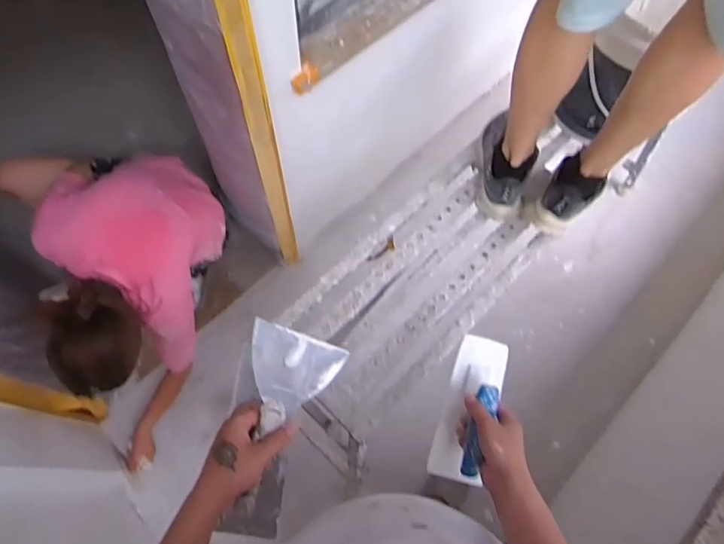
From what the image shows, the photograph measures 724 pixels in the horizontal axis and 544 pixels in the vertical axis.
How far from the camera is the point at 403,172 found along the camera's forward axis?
1.867 m

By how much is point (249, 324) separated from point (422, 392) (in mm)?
875

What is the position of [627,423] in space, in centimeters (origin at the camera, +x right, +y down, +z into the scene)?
(85.5, 48.6, 159.2)

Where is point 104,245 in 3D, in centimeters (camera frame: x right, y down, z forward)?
(-57.4, -6.0, 110.2)

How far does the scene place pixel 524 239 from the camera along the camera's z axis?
1.080m

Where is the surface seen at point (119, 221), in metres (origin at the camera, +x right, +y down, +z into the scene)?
(-0.543, -0.114, 1.104)

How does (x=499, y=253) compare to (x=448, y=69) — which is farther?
(x=448, y=69)

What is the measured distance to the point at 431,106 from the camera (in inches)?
71.59

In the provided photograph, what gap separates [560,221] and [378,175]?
0.982 metres

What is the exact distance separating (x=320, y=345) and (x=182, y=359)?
2.990ft

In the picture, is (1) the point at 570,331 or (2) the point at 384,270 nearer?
(2) the point at 384,270

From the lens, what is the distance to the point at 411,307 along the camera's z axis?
1016 millimetres

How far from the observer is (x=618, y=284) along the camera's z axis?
184.6 cm

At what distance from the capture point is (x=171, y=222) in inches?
48.11

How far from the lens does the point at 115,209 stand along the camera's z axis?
109.7 cm

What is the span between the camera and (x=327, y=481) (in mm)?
1795

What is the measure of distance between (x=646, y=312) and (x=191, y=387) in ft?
5.259

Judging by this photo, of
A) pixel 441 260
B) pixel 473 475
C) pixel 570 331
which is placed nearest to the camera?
pixel 473 475

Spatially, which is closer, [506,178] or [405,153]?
[506,178]

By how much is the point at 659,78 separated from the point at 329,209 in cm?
122.6

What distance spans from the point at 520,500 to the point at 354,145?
1442mm

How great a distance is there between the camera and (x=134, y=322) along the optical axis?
43.69 inches

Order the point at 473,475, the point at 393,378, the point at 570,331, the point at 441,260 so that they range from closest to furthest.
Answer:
the point at 473,475 → the point at 393,378 → the point at 441,260 → the point at 570,331
